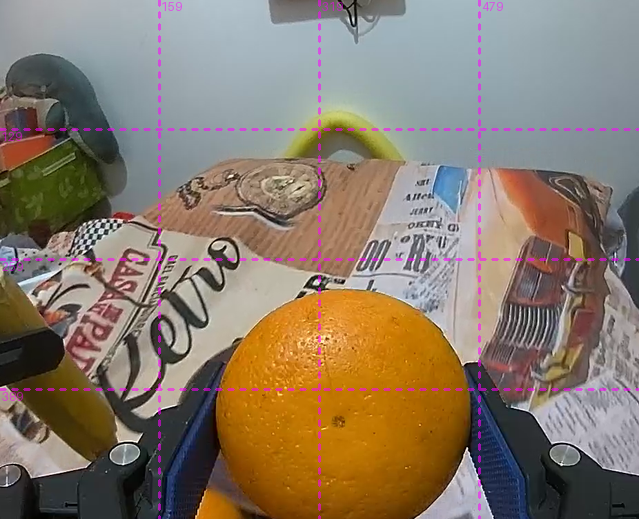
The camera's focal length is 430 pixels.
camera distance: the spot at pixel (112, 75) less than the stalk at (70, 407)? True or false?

False

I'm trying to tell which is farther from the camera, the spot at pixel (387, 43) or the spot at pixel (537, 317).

The spot at pixel (387, 43)

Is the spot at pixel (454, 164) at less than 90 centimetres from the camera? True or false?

False

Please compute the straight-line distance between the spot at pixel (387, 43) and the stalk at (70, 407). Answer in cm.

125.1 centimetres

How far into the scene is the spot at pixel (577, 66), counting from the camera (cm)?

102.2 centimetres

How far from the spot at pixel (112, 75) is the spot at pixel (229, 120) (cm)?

52.5 centimetres

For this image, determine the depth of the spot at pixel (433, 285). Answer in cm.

43.5 centimetres

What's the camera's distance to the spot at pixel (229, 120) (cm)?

138.6 centimetres

